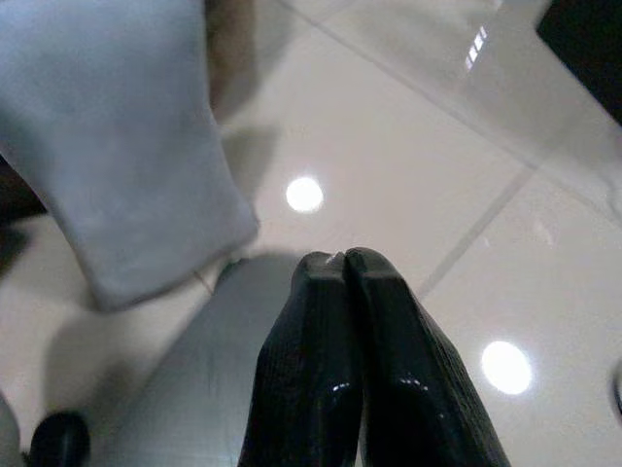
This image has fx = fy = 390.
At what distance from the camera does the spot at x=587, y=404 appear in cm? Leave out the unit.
56.7
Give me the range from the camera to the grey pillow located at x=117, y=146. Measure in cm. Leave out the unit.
39.6
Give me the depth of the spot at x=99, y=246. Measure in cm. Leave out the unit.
45.4
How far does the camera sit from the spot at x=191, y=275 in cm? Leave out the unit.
60.9
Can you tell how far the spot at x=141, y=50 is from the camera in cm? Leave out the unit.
37.1
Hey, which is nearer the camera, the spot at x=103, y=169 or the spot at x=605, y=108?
spot at x=103, y=169
